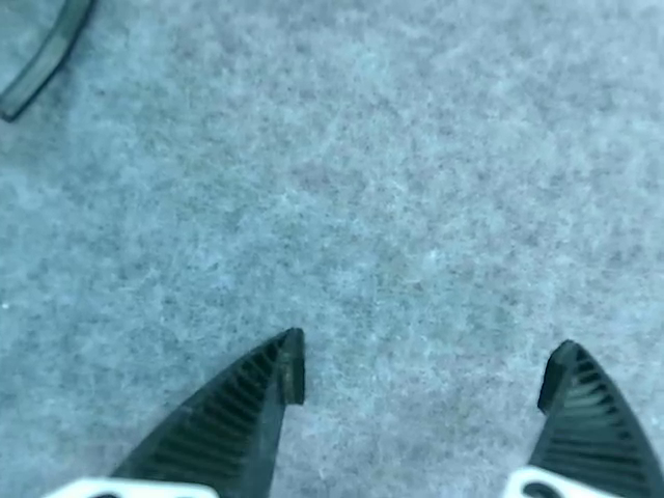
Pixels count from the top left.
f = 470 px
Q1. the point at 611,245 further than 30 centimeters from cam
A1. No.

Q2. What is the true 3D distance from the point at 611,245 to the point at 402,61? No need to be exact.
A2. 8 centimeters

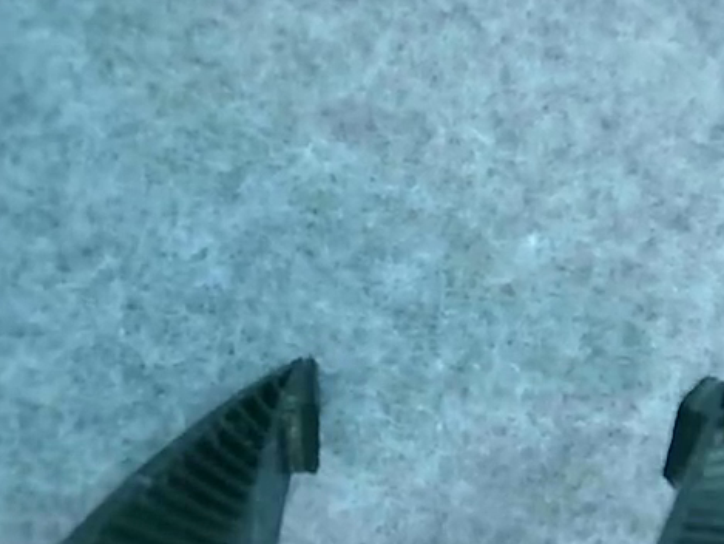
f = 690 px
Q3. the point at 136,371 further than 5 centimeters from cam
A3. Yes.

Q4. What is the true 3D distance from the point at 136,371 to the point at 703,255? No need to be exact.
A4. 10 centimeters

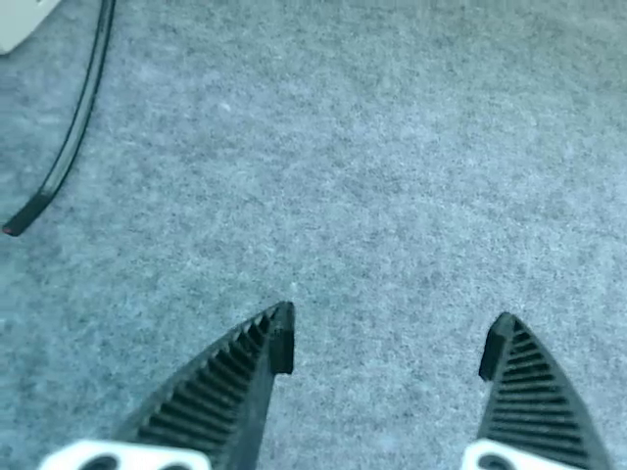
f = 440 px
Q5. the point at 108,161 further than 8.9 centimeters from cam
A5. Yes.

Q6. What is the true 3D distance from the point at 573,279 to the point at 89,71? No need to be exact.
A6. 22 centimeters

